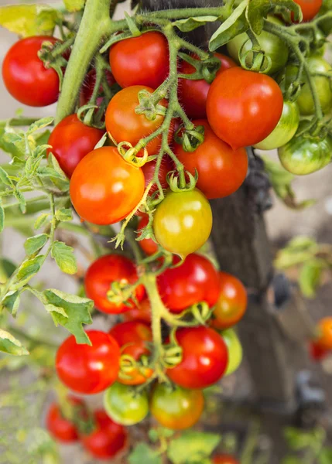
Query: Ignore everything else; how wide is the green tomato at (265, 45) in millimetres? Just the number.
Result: 34
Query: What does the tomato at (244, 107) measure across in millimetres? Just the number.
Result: 39
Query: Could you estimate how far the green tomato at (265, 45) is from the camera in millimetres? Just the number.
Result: 400
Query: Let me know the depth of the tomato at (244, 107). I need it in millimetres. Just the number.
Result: 372
